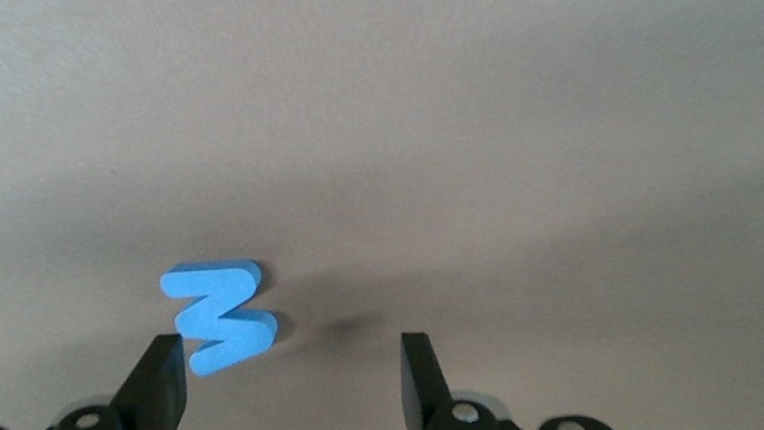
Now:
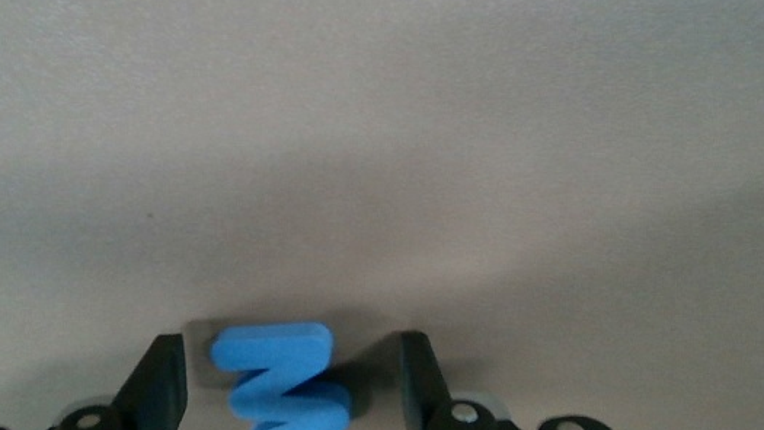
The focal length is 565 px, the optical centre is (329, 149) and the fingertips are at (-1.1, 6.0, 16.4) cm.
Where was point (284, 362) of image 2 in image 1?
[220, 290]
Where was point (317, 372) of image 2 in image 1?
[247, 298]
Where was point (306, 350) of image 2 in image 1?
[237, 280]
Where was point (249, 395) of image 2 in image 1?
[192, 318]
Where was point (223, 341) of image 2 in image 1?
[172, 273]
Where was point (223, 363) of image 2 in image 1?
[172, 291]
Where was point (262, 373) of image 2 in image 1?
[202, 299]
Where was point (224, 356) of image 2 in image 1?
[173, 285]
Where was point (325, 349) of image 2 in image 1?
[253, 279]
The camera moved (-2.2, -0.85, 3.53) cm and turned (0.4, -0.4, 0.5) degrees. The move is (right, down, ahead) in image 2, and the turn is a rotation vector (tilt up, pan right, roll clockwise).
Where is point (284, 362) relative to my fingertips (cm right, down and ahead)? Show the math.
Same point in image 1: (220, 290)
Lens distortion: small
Without the rotation = (220, 290) rotated by (-0.4, 0.4, -0.5) degrees = (225, 295)
Shift in y = 295 - 362 = -67 px
Pixels from centre = 295 - 149 = 146 px
Depth = (focal length * move down - pixels from centre * move ahead) / shift = (565 * (-0.85) - 146 * 3.53) / (-67) = (-480.25 - 515.38) / (-67) = -995.63 / (-67) = 14.9 cm
Right of the camera = (x - centre x) * depth / focal length = (284 - 329) * 14.9 / 565 = -1.2 cm
Down from the camera = (y - centre y) * depth / focal length = (362 - 149) * 14.9 / 565 = 5.6 cm
Offset = (right, down, depth) - fingertips = (-1.2, 5.6, 14.9) - (-1.1, 6.0, 16.4) = (-0.1, -0.4, -1.5) cm
If I closed now, would that point be between the fingertips? yes
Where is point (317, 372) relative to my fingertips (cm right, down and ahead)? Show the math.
Same point in image 1: (247, 298)
Lens distortion: small
Without the rotation = (247, 298) rotated by (-0.4, 0.4, -0.5) degrees = (252, 303)
Shift in y = 303 - 372 = -69 px
Pixels from centre = 303 - 149 = 154 px
Depth = (focal length * move down - pixels from centre * move ahead) / shift = (565 * (-0.85) - 154 * 3.53) / (-69) = (-480.25 - 543.62) / (-69) = -1023.87 / (-69) = 14.8 cm
Right of the camera = (x - centre x) * depth / focal length = (317 - 329) * 14.8 / 565 = -0.3 cm
Down from the camera = (y - centre y) * depth / focal length = (372 - 149) * 14.8 / 565 = 5.8 cm
Offset = (right, down, depth) - fingertips = (-0.3, 5.8, 14.8) - (-1.1, 6.0, 16.4) = (0.8, -0.2, -1.6) cm
If I closed now, would that point be between the fingertips? yes
